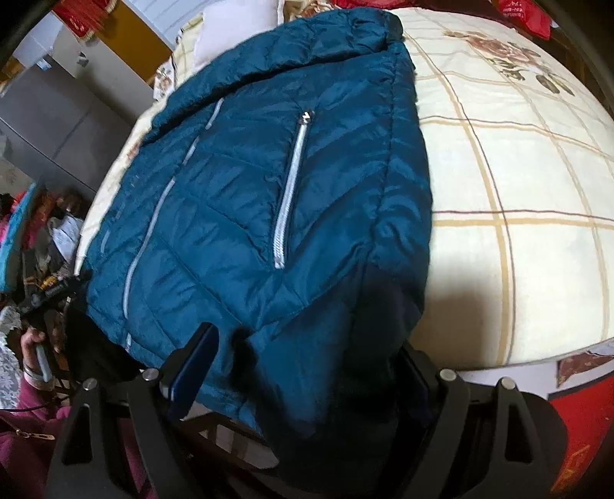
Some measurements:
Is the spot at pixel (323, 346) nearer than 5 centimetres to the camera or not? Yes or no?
no
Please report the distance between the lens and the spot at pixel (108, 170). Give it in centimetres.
108.5
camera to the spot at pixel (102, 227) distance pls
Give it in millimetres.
324
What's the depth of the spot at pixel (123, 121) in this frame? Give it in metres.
1.050
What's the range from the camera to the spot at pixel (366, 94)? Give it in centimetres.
15.5
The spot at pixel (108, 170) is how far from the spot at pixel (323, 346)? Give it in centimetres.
171.7
